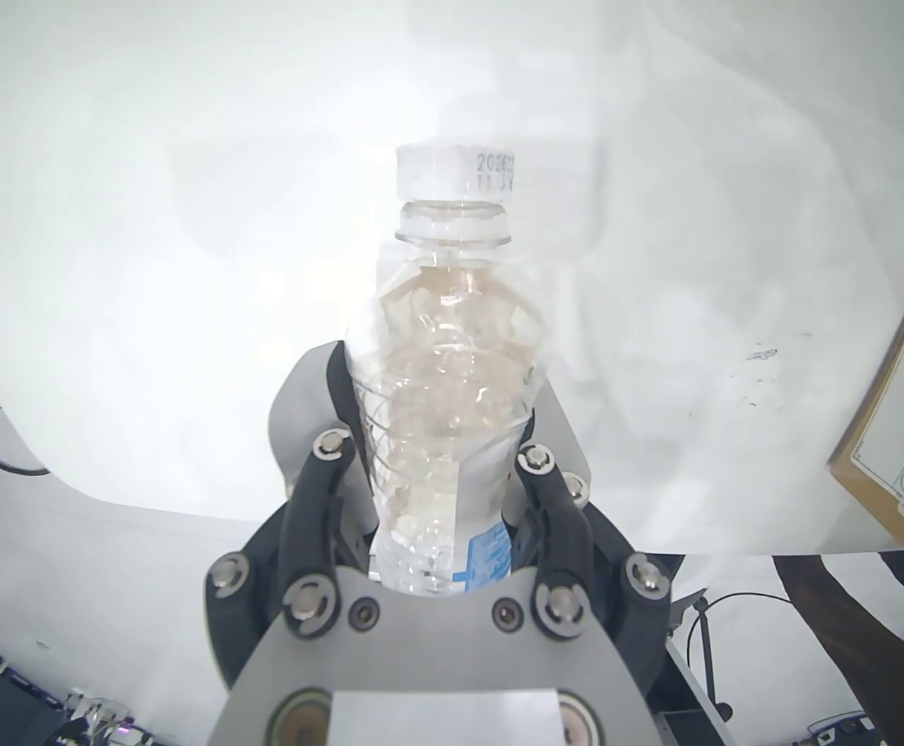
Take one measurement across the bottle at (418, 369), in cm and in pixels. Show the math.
Real size ≈ 5.8 cm
Edge pixels: (349, 369), (544, 369)
Size in pixels = 544 - 349 = 195 px
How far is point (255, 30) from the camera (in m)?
0.11
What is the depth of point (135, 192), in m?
0.14
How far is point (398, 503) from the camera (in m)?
0.11
